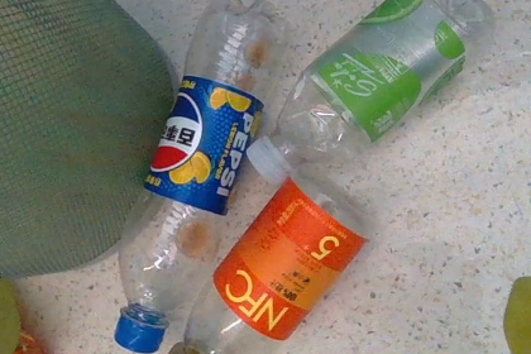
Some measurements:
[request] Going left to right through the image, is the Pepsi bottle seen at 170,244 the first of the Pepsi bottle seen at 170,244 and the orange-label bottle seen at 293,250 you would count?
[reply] Yes.
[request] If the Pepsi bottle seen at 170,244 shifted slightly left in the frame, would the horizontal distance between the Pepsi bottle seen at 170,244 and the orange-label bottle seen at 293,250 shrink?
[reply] No.
